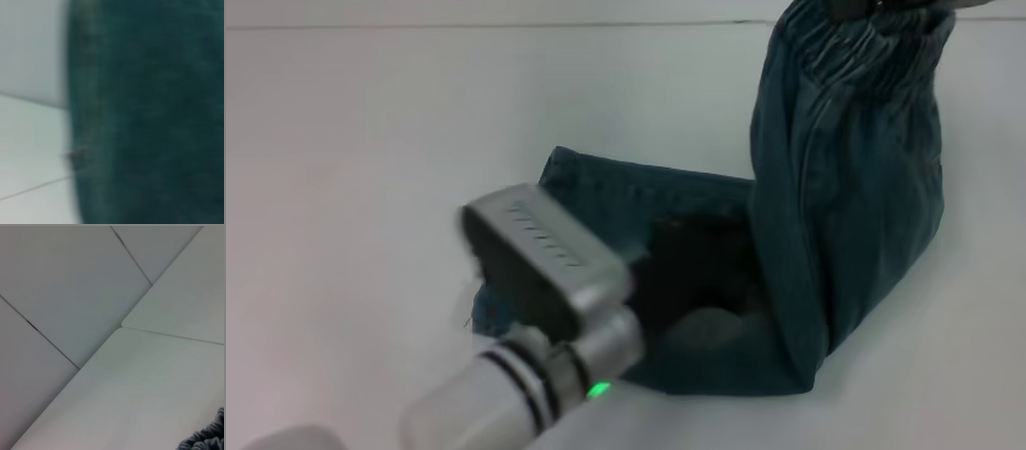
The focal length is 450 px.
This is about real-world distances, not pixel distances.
As the crow flies, the spot at (x=34, y=10) to the spot at (x=56, y=10) is 0.058 m.
Of the spot at (x=14, y=196) and the spot at (x=35, y=56), the one with the larger depth is the spot at (x=35, y=56).
Between the spot at (x=34, y=10) and the spot at (x=54, y=139), the nearer to the camera turns out to be the spot at (x=54, y=139).
The spot at (x=45, y=12) lies at roughly 0.890 m from the camera.
The depth of the spot at (x=56, y=10) is 0.872 m.
The distance from the camera to the spot at (x=38, y=92) is 0.948 m.
As the crow flies, the spot at (x=38, y=92) to the spot at (x=14, y=196) is 0.490 m.
